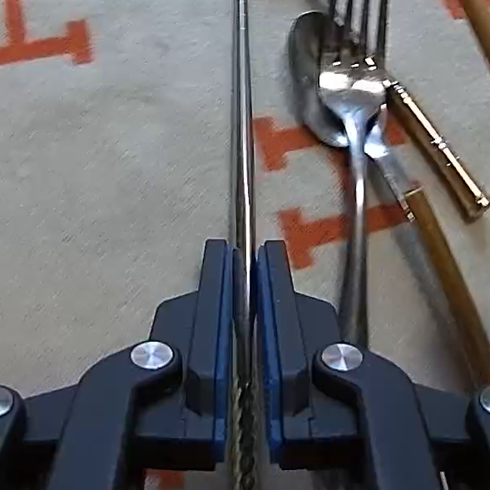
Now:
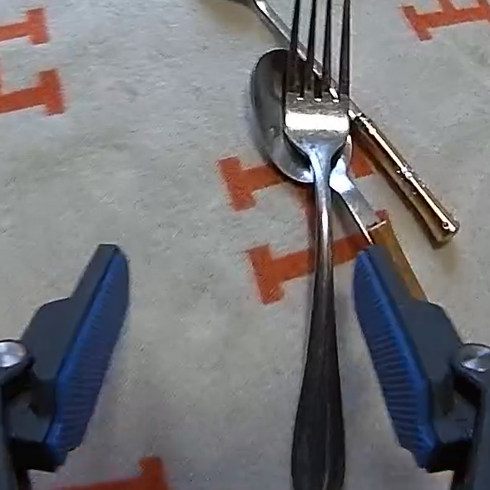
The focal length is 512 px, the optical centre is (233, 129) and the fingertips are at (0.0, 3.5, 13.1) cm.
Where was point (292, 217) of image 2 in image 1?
[325, 181]
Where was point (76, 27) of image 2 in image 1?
out of view
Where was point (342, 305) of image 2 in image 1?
[373, 276]
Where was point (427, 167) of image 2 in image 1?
[460, 142]
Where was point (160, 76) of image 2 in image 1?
[192, 33]
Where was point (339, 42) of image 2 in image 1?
[376, 12]
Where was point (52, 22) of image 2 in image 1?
out of view
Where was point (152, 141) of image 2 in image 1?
[182, 96]
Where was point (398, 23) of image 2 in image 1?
[432, 1]
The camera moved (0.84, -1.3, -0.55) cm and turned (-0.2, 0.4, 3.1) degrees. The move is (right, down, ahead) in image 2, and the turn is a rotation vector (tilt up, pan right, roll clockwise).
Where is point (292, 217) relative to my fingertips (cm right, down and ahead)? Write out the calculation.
Same point in image 1: (325, 181)
Lens distortion: small
Corrected for the turn = (325, 181) rotated by (0.2, -0.4, -3.1) degrees = (324, 174)
Parallax in y = 174 - 217 = -43 px
Pixels from centre = 174 - 129 = 45 px
Depth = (focal length * move down - pixels from centre * move ahead) / parallax = (512 * (-1.3) - 45 * (-0.55)) / (-43) = (-665.6 - (-24.75)) / (-43) = -640.85 / (-43) = 14.9 cm
Right of the camera = (x - centre x) * depth / focal length = (292 - 233) * 14.9 / 512 = 1.7 cm
Down from the camera = (y - centre y) * depth / focal length = (217 - 129) * 14.9 / 512 = 2.6 cm
From the fingertips = (right, down, depth) - fingertips = (1.7, 2.6, 14.9) - (0.0, 3.5, 13.1) = (1.7, -0.9, 1.8) cm
If I closed now, would that point be between the fingertips? no
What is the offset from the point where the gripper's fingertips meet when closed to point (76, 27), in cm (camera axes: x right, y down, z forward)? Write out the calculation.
Same point in image 1: out of view, so can't triangulate
Estimated depth: about 17.3 cm
Right of the camera: about -5.6 cm
Down from the camera: about -3.6 cm
From the fingertips = (right, down, depth) - fingertips = (-5.6, -3.6, 17.3) - (0.0, 3.5, 13.1) = (-5.6, -7.1, 4.2) cm
If I closed now, would that point be between the fingertips? no
